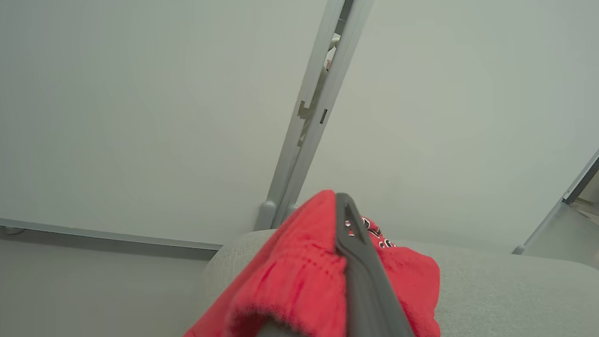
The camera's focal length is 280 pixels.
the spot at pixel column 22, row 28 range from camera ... 532 millimeters
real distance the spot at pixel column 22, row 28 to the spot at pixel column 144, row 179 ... 337 millimeters
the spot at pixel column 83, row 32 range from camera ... 548 millimeters
